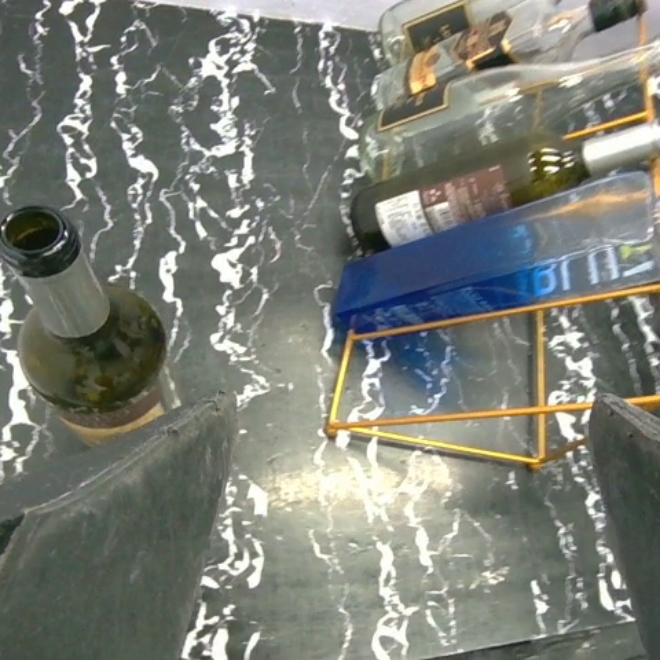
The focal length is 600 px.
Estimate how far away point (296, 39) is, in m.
0.71
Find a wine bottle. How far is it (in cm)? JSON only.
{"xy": [88, 345], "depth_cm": 29.3}
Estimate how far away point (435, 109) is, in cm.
55.0
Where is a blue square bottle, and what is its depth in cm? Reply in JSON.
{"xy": [494, 268], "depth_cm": 43.7}
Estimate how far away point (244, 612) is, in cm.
44.8
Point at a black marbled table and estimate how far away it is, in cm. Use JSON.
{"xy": [261, 165], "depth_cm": 61.9}
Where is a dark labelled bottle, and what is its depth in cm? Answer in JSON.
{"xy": [466, 200], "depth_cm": 50.1}
